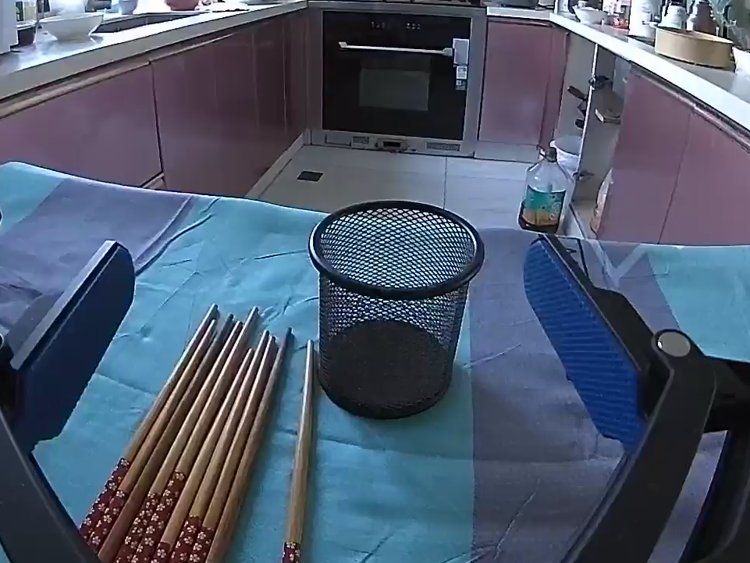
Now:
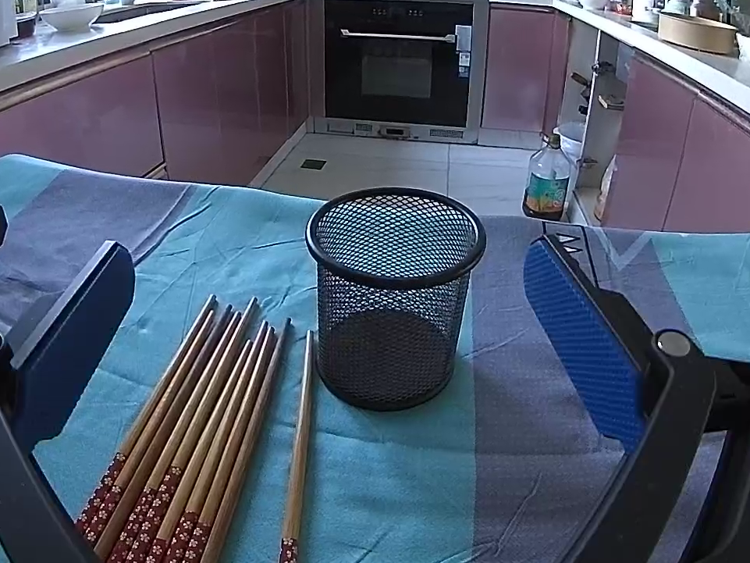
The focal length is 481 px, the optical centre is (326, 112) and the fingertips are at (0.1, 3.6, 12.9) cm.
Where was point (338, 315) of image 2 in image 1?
[339, 325]
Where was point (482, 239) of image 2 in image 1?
[480, 251]
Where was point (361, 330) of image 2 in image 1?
[362, 340]
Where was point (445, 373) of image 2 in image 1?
[444, 382]
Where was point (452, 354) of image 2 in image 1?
[450, 364]
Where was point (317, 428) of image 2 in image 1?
[319, 435]
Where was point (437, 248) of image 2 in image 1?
[437, 261]
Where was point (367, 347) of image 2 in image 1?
[369, 356]
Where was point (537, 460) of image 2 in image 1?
[535, 467]
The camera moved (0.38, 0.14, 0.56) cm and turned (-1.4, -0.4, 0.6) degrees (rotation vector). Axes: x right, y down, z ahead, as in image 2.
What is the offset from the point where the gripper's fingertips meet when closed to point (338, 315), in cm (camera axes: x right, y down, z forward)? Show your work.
In image 1: (339, 325)
Lens distortion: too large to triangulate
Depth by eye ~ 20.3 cm
Right of the camera ~ 0.5 cm
Down from the camera ~ 9.2 cm
Offset = (right, down, depth) - fingertips = (0.5, 9.2, 20.3) - (0.1, 3.6, 12.9) = (0.4, 5.6, 7.4) cm
Between the fingers? no
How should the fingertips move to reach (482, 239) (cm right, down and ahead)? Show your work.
In image 1: (480, 251)
Lens distortion: small
Without the rotation = (480, 251) rotated by (1.4, 0.4, -0.6) degrees = (484, 237)
Disparity in x = 484 - 482 = 2 px, too small to triangulate
Depth by eye ~ 20.5 cm
Right of the camera ~ 7.1 cm
Down from the camera ~ 5.8 cm
Offset = (right, down, depth) - fingertips = (7.1, 5.8, 20.5) - (0.1, 3.6, 12.9) = (7.0, 2.2, 7.6) cm
Between the fingers? no
